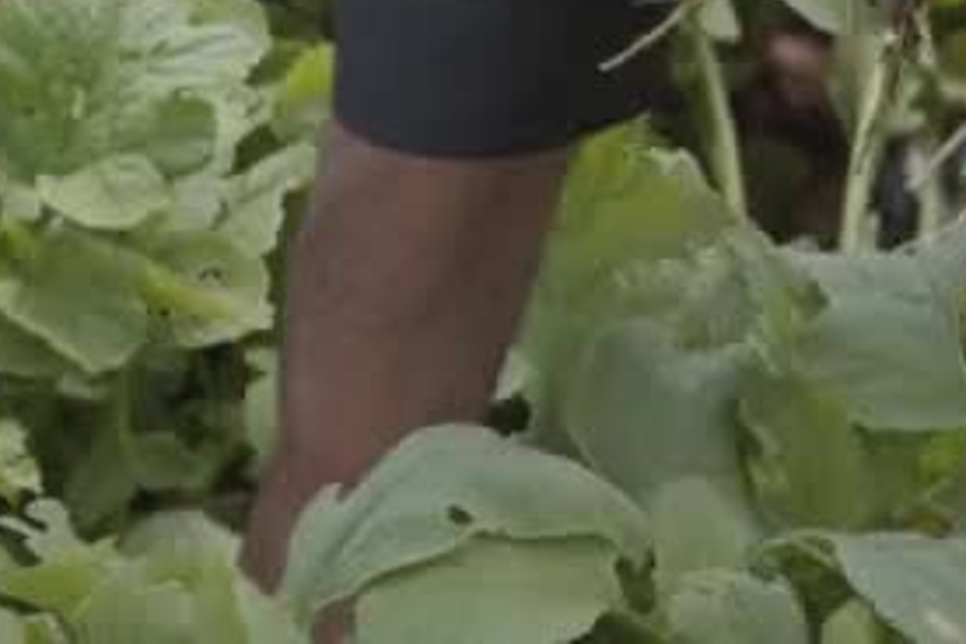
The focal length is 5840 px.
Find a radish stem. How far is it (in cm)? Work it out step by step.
Position in the image: (719, 124)
Endpoints: (701, 29), (740, 215)
Size in pixels = √((740 - 701)² + (215 - 29)²) = 190 px
Physical size ≈ 5.9 cm
Distance = focal length · physical size / size in pixels = 5840 · 5.9 / 190 = 181.3 cm
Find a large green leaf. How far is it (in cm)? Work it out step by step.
Position in the image: (453, 516)
Endpoints: (292, 540), (614, 488)
Size in pixels = √((614 - 292)² + (540 - 488)²) = 326 px
Physical size ≈ 8.0 cm
Distance = focal length · physical size / size in pixels = 5840 · 8.0 / 326 = 143.3 cm
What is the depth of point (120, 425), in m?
1.672
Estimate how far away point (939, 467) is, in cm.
154.3
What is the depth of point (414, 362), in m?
1.516
